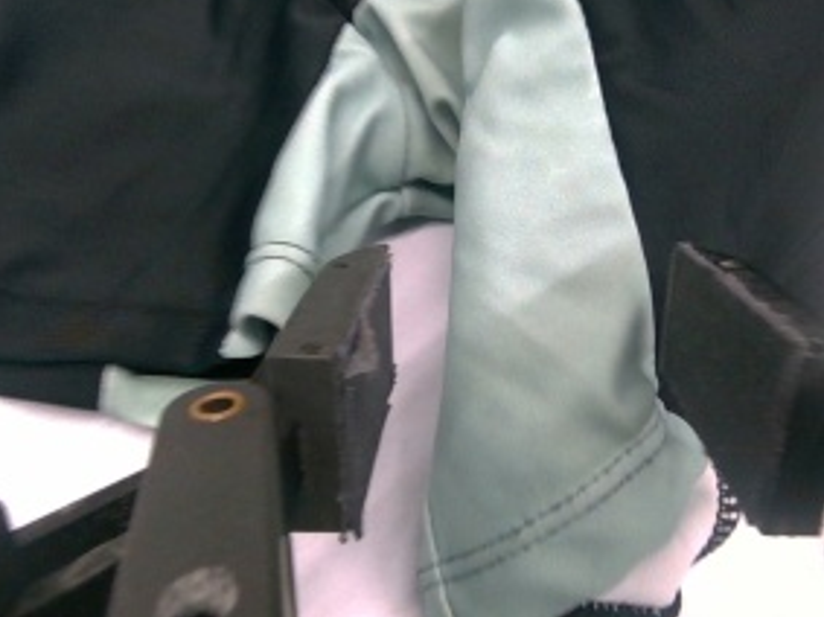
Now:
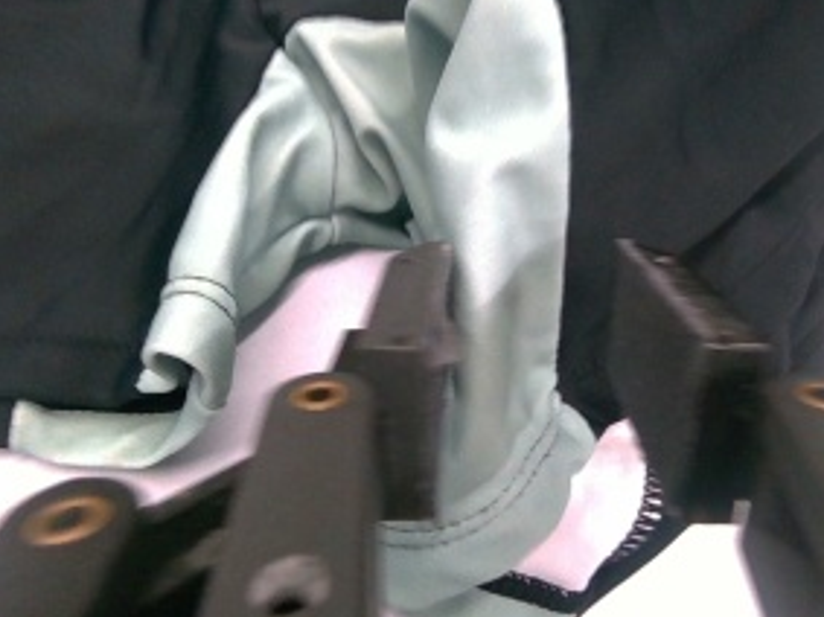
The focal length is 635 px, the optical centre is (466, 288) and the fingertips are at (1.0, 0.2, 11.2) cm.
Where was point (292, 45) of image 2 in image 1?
[362, 18]
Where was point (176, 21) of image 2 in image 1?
out of view
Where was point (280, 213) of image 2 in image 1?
[355, 185]
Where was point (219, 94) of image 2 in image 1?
[291, 68]
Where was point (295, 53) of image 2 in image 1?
[365, 26]
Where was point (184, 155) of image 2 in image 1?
[260, 128]
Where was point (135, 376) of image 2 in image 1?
[218, 342]
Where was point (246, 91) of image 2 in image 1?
[317, 65]
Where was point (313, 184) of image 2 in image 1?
[385, 156]
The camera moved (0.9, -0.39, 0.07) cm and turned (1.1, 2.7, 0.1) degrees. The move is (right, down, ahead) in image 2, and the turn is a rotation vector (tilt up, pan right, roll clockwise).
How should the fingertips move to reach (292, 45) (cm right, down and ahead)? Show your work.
Match in image 1: (362, 18)
Lens distortion: small
With the camera's turn undone = (362, 18) rotated by (-1.1, -2.7, -0.1) degrees = (332, 30)
Disparity in x = 332 - 292 = 40 px
Pixels from centre = 332 - 466 = -134 px
Depth = (focal length × move right - pixels from centre × move ahead) / disparity = (635 × 0.9 - (-134) × 0.07) / 40 = (571.5 - (-9.38)) / 40 = 580.88 / 40 = 14.5 cm
Right of the camera = (x - centre x) × depth / focal length = (292 - 466) × 14.5 / 635 = -4.0 cm
Down from the camera = (y - centre y) × depth / focal length = (45 - 288) × 14.5 / 635 = -5.5 cm
From the fingertips = (right, down, depth) - fingertips = (-4.0, -5.5, 14.5) - (1.0, 0.2, 11.2) = (-5.0, -5.7, 3.3) cm
Between the fingers? no
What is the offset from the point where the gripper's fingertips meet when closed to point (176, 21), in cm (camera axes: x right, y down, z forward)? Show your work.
Match in image 1: out of view, so can't triangulate
Estimated depth ≈ 16.3 cm
Right of the camera = (x - centre x) × depth / focal length = (176 - 466) × 16.3 / 635 = -7.4 cm
Down from the camera = (y - centre y) × depth / focal length = (21 - 288) × 16.3 / 635 = -6.9 cm
From the fingertips = (right, down, depth) - fingertips = (-7.4, -6.9, 16.3) - (1.0, 0.2, 11.2) = (-8.4, -7.1, 5.1) cm
Between the fingers? no
